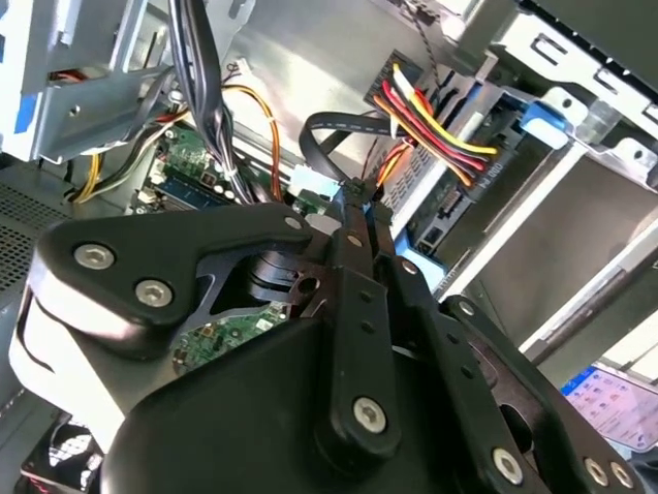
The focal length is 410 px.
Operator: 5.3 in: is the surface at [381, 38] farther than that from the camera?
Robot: Yes
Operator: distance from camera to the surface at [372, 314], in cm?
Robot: 8.8
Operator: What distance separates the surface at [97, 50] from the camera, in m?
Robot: 0.255
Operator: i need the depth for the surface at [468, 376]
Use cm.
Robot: 8.4
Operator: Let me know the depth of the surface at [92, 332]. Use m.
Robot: 0.067
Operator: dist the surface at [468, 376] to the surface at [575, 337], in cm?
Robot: 11.9
